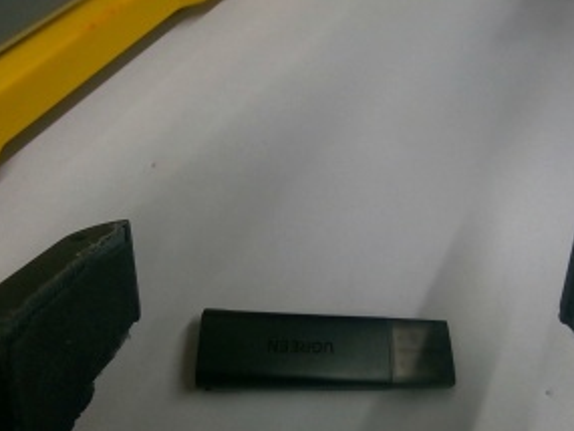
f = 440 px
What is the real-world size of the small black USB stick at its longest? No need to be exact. ~0.06 m
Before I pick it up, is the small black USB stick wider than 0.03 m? nope
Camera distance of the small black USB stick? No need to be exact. ~0.10 m
